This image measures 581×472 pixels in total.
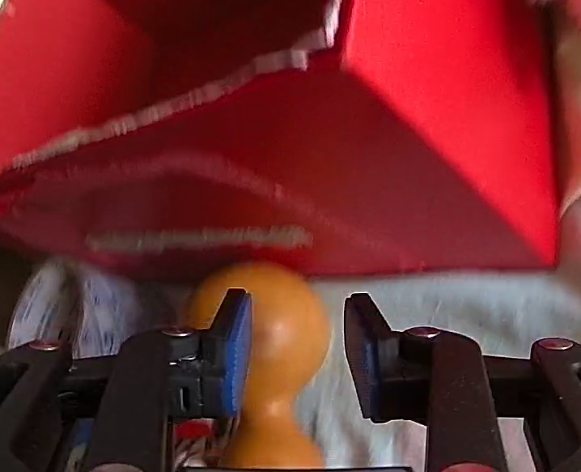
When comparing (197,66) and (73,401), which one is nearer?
(73,401)

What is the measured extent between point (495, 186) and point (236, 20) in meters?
0.270

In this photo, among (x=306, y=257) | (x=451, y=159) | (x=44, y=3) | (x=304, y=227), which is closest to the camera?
(x=451, y=159)

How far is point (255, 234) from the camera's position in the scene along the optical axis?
20.6cm

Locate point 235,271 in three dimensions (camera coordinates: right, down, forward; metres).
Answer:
(-0.021, 0.013, 0.227)

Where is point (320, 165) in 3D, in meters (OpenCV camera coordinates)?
(0.007, -0.017, 0.148)

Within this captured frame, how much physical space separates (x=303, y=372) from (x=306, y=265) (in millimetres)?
41

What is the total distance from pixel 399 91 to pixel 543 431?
7.3 cm

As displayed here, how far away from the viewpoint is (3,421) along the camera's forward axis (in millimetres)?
66

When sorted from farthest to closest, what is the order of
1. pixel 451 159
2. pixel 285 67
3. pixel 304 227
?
1. pixel 304 227
2. pixel 451 159
3. pixel 285 67

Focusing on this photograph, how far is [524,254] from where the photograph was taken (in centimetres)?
18.5

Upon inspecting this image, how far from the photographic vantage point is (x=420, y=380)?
0.309 feet

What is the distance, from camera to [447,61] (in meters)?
0.139

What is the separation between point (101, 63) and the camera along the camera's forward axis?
0.390m

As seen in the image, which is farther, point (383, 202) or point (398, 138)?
point (383, 202)

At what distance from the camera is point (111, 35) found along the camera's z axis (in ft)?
1.302

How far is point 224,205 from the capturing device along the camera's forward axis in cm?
18.3

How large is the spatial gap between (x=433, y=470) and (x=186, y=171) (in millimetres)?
119

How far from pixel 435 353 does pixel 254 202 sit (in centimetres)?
9.7

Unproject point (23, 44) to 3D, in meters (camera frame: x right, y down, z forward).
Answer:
(-0.170, -0.116, 0.343)

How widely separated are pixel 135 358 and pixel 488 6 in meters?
0.142

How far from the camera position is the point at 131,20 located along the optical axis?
1.318ft

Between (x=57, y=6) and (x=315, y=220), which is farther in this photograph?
(x=57, y=6)
